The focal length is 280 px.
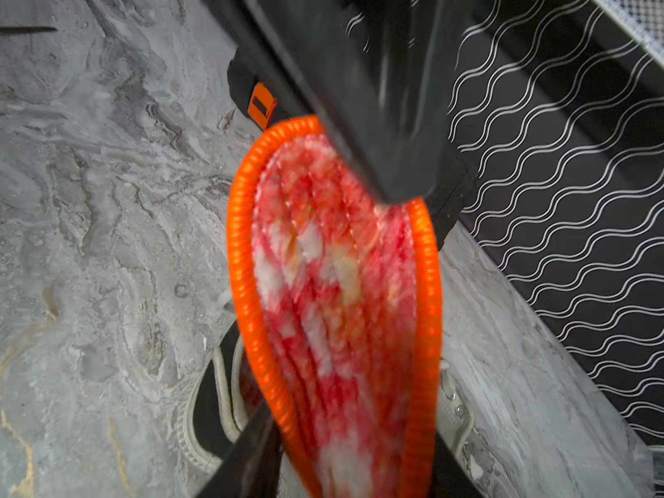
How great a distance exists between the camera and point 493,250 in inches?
22.15

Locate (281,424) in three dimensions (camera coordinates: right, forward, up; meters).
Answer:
(-0.014, 0.081, -0.047)

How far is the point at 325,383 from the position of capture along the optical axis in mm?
87

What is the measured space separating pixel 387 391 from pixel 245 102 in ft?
1.33

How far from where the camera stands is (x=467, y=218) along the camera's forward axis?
0.57 metres

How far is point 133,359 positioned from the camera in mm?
235

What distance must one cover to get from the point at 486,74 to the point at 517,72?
0.04 meters

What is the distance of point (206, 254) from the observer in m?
0.30

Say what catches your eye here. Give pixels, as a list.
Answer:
- insole (334,301)

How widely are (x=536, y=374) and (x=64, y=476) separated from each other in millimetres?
588

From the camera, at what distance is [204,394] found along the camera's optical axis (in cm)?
20.6

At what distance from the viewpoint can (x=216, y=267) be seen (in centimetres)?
29.9

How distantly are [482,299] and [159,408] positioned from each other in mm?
476

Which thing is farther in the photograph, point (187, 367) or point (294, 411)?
point (187, 367)

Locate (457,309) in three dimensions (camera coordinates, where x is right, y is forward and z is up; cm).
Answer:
(20.0, 44.2, -9.0)

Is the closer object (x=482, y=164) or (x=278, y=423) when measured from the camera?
(x=278, y=423)

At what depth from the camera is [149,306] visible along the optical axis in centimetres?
25.6

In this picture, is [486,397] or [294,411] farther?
[486,397]
